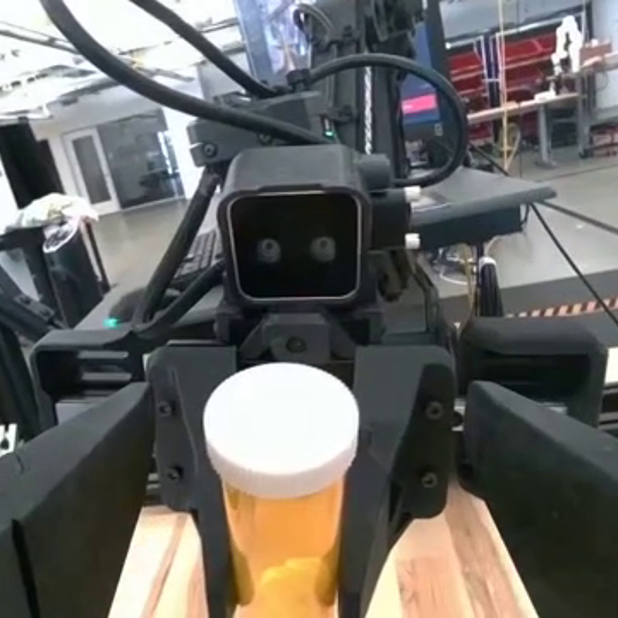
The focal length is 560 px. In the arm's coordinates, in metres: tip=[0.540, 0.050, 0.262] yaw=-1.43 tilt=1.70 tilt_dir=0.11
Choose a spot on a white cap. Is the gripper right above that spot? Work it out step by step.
White cap: pixel (282, 418)
Going straight down, the gripper lands at: (349, 560)
Gap right in the image ~ -0.006 m
Gap up in the image ~ -0.005 m (measured parallel to the ground, though from here the point appears above the landing spot)
Image right, in the arm's axes = (cos(yaw), sin(yaw)) = (cos(-1.43), sin(-1.43)) = (0.140, -0.990)
Image up, in the arm's axes = (-sin(yaw), cos(yaw)) = (0.990, 0.140)
Move = gap right * image right + gap up * image up = -0.006 * (0.140, -0.990) + (-0.005) * (0.990, 0.140) = (-0.006, 0.005) m
New position = tip + move = (0.540, 0.050) + (-0.006, 0.005) = (0.534, 0.055) m
Distance to move = sqrt((-0.006)**2 + 0.005**2) = 0.008 m
Lined up (within 0.02 m)? 0.008 < 0.02, so yes
